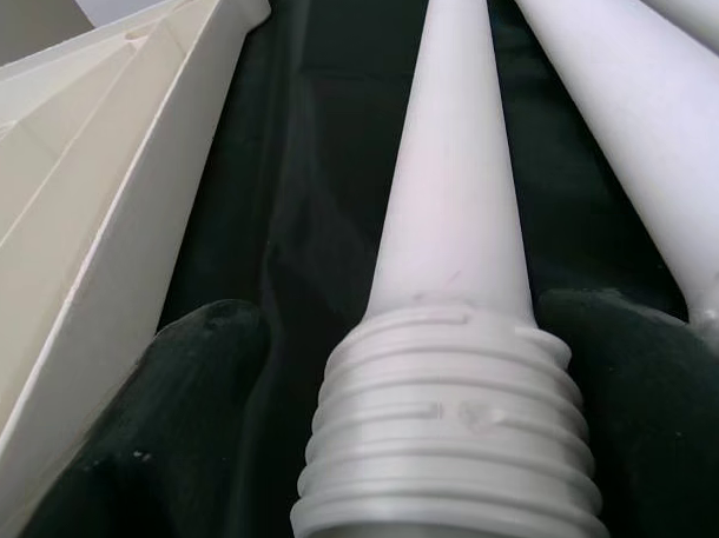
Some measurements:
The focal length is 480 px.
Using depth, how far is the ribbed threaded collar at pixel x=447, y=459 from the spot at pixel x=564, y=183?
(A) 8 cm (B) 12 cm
B
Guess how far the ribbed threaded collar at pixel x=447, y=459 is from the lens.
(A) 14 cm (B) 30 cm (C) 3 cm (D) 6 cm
D
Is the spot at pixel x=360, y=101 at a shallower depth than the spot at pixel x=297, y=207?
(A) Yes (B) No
B
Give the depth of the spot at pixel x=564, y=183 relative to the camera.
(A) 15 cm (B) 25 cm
A
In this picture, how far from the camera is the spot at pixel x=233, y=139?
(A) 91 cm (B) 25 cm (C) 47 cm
B
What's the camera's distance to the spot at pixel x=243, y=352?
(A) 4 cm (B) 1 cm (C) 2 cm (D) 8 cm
D
